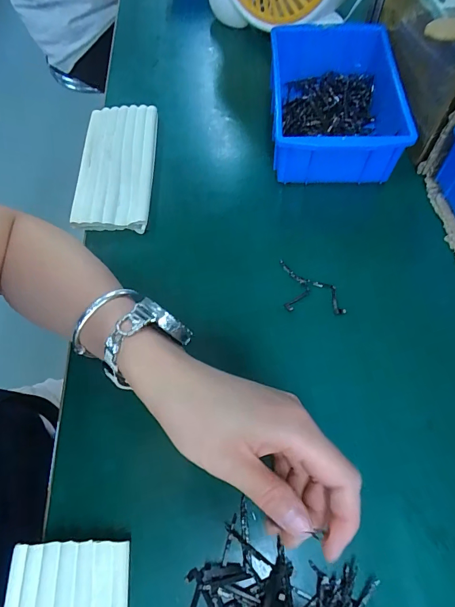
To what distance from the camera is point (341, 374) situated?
0.315m

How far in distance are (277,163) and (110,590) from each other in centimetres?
38.3

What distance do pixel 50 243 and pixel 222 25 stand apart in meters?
0.474

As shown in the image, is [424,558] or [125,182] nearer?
[424,558]

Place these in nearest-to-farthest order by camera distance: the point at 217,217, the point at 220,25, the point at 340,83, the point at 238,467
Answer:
1. the point at 238,467
2. the point at 217,217
3. the point at 340,83
4. the point at 220,25

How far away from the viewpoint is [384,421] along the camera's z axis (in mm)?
300

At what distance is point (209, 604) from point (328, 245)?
0.312m

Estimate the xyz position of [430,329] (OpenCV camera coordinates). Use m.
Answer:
(0.184, 0.024, 0.331)

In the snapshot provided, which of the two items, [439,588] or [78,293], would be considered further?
[78,293]

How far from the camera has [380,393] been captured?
1.016 feet

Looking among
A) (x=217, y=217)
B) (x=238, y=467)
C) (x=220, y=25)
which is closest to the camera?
(x=238, y=467)

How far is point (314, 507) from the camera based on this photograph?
0.215 m

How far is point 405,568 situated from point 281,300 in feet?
0.721

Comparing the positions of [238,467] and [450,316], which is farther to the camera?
[450,316]

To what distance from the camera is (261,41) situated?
1.736 ft

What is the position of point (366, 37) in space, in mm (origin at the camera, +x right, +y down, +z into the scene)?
(165, -316, 435)

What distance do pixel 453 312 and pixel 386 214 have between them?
0.124 meters

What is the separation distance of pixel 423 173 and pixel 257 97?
22.5 centimetres

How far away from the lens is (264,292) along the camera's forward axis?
34.9 cm

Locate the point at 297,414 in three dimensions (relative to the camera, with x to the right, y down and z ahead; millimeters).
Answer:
(39, 62, 204)

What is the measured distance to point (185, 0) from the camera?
0.600m

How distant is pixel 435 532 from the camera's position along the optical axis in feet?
0.870

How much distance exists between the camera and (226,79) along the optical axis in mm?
494
